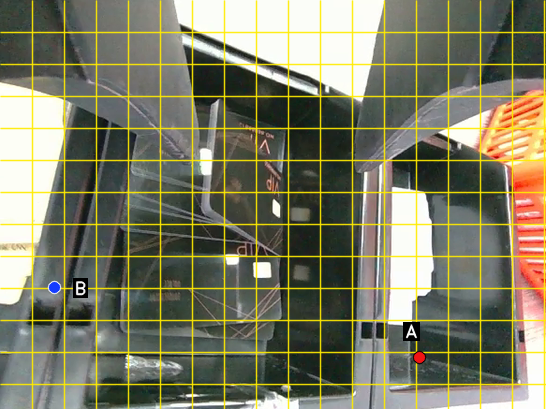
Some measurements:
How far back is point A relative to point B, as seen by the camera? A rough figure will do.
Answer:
15 cm.
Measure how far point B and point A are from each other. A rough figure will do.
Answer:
24 cm.
